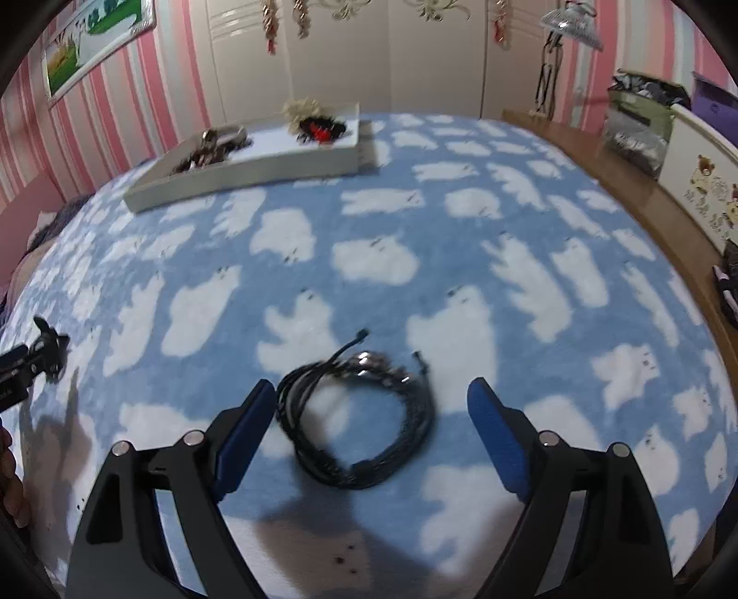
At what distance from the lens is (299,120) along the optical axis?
387mm

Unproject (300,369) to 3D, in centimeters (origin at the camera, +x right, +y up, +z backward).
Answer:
(-3.6, -3.4, -14.1)

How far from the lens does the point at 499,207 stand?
9.35 inches

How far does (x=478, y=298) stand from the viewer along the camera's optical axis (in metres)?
0.170

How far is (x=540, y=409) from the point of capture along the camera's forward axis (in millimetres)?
123

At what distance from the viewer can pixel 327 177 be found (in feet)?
0.933

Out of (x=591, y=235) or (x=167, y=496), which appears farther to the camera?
(x=591, y=235)

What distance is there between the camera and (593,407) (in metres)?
0.118

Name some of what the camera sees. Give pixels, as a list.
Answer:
- lamp (572, 23)
- wooden ledge (646, 202)
- coiled black cord bracelet (359, 419)

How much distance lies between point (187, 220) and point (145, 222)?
0.291 feet

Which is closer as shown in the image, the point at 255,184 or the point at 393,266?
the point at 393,266

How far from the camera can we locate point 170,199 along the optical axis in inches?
10.92

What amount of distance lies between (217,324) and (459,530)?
0.178 meters

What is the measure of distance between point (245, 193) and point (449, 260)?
0.227 m

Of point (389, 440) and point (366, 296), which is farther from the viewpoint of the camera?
point (366, 296)

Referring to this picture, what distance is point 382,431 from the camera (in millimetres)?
123

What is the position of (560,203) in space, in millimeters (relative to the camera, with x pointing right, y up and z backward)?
(212, 111, -250)

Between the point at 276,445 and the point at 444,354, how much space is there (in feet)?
0.324
